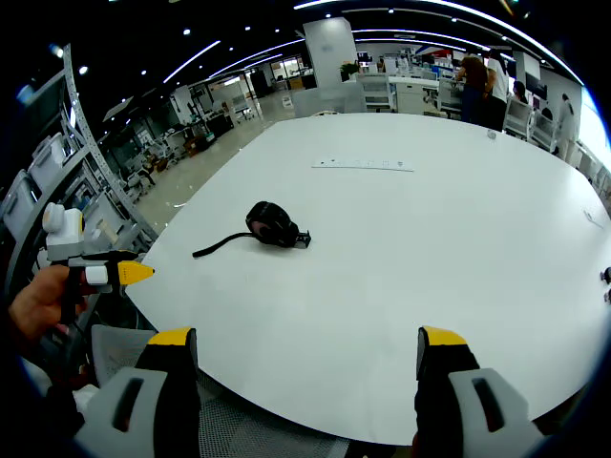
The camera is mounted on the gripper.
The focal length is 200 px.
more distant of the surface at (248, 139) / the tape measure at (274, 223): The surface at (248, 139).
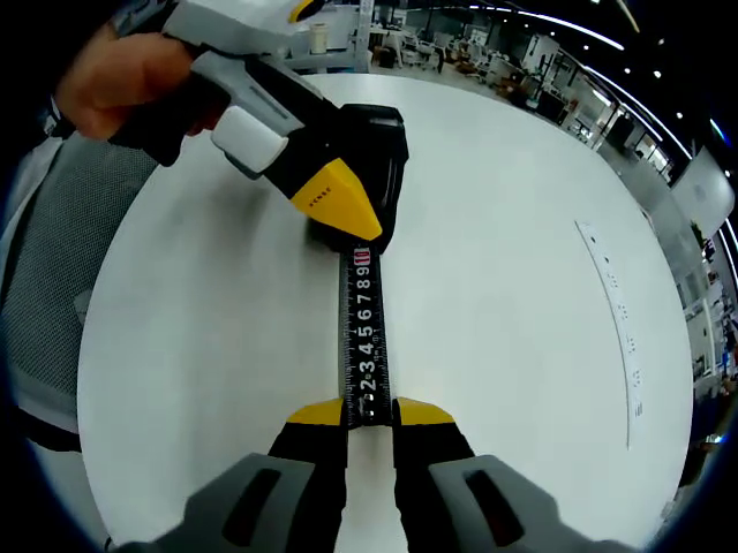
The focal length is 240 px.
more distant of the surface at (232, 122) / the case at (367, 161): The case at (367, 161).
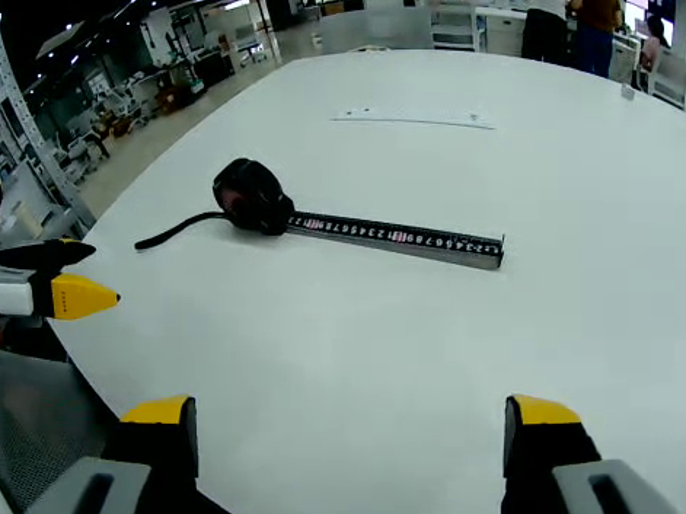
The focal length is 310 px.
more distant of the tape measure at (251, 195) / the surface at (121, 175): The surface at (121, 175).
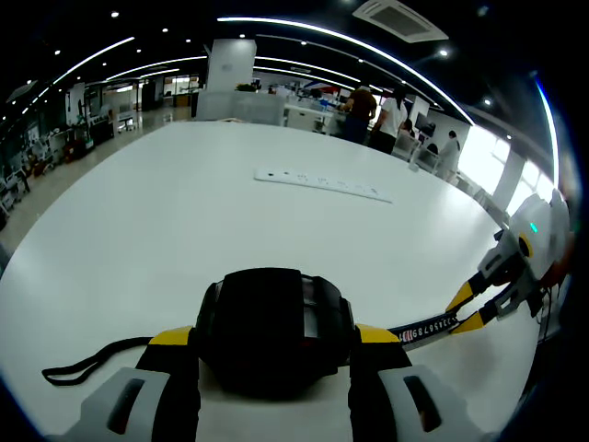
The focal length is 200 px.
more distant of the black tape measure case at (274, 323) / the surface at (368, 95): The surface at (368, 95).
